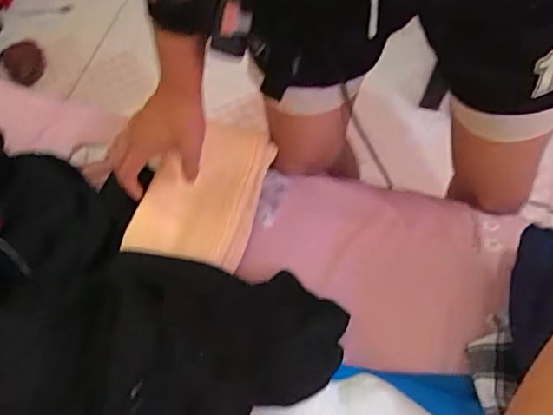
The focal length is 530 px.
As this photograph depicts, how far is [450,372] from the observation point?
60.4 centimetres

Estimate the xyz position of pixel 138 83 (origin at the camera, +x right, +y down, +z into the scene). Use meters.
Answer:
(-0.364, -0.318, 1.422)

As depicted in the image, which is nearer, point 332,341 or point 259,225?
point 332,341

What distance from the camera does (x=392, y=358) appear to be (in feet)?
1.997

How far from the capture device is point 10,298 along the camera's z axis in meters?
0.546

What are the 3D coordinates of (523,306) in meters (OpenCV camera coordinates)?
(0.257, 0.106, 0.566)

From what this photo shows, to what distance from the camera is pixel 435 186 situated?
1.293 meters

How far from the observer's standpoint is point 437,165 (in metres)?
1.301

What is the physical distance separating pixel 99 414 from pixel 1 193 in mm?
305

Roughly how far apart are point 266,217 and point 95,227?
0.215 meters

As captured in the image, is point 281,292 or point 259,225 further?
point 259,225

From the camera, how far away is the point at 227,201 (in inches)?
25.59

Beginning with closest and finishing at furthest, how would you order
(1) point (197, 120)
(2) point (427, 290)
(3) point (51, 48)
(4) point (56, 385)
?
(4) point (56, 385) < (1) point (197, 120) < (2) point (427, 290) < (3) point (51, 48)

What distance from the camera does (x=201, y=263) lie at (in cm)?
61.8

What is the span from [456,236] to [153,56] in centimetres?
103.7

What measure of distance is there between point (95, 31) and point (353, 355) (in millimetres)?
1240

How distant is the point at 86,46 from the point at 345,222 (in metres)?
1.066

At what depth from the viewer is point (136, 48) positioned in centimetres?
145.9

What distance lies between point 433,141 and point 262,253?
78.0 centimetres

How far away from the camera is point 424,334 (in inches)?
24.83

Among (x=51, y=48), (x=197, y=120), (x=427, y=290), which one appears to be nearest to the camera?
(x=197, y=120)

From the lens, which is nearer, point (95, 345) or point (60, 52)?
point (95, 345)

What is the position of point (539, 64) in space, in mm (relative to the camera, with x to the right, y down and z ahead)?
(271, -144, 594)
